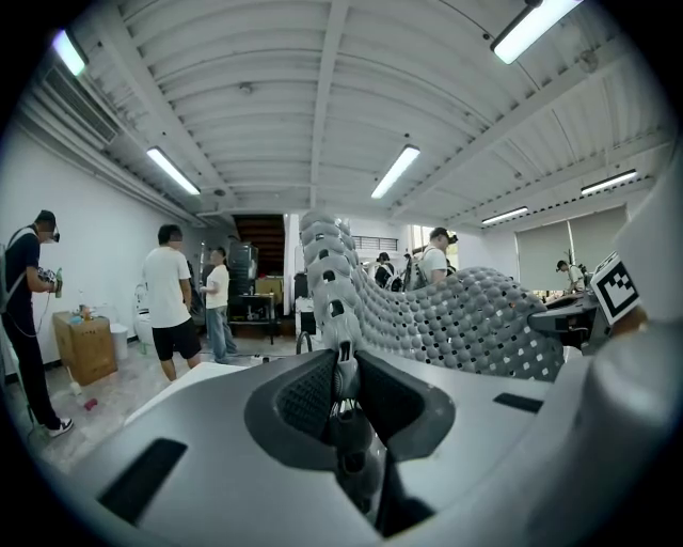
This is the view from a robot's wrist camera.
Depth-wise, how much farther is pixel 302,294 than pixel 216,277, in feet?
Roughly 4.8 feet

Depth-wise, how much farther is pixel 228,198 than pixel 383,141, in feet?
Roughly 2.9 feet

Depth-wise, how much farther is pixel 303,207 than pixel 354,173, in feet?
Roughly 2.5 feet

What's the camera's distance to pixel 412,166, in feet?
Roughly 6.6 feet

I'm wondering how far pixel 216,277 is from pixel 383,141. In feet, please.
Roughly 8.5 feet

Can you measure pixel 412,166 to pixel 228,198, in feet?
Roughly 10.4 feet

